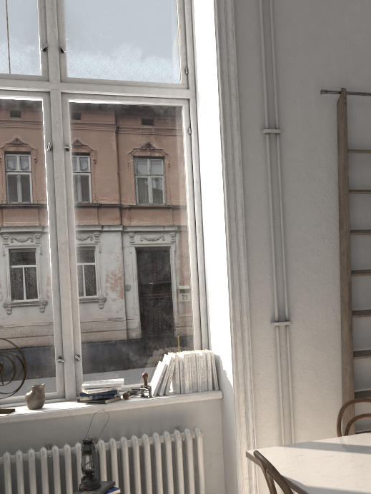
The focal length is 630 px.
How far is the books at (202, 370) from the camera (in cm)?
406.7
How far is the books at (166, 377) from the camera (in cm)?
396.1
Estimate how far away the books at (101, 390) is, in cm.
380.3
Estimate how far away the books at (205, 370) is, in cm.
405.7
